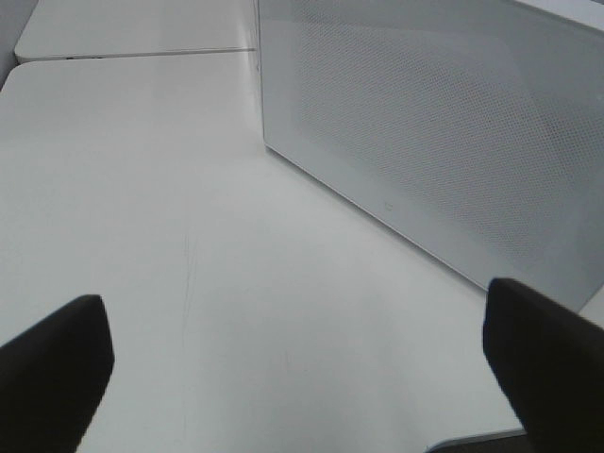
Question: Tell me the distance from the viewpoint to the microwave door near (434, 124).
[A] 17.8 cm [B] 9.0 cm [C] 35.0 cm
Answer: C

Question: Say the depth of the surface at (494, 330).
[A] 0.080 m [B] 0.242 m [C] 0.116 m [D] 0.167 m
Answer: C

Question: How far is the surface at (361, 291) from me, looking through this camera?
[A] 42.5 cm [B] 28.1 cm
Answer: A

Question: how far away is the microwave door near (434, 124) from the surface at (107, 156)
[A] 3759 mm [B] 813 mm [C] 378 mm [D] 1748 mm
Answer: C

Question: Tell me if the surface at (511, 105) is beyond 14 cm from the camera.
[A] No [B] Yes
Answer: B

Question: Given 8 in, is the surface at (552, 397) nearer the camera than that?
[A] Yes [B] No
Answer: A

